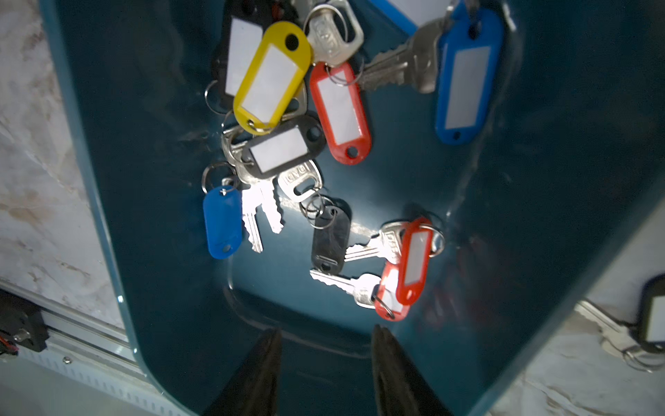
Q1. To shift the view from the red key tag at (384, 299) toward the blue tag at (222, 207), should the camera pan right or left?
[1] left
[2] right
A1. [1]

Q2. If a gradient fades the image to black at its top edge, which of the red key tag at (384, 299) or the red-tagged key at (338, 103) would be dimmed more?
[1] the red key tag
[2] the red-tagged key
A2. [2]

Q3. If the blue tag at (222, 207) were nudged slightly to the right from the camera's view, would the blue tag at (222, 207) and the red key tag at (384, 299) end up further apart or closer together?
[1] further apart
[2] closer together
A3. [2]

